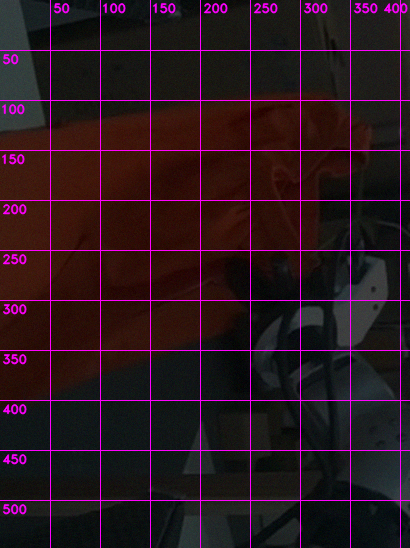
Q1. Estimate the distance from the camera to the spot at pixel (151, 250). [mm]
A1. 543

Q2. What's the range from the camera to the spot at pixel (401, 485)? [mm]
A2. 380

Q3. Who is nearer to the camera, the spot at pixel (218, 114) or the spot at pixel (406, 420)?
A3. spot at pixel (406, 420)

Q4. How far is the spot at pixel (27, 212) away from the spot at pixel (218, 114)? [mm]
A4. 162

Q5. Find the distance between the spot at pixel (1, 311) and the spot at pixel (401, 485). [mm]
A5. 295

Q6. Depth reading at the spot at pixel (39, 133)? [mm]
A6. 501

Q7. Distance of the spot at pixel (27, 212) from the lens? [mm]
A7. 505

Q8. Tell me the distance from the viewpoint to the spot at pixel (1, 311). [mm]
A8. 509

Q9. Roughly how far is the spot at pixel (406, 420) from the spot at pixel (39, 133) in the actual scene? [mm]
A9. 315

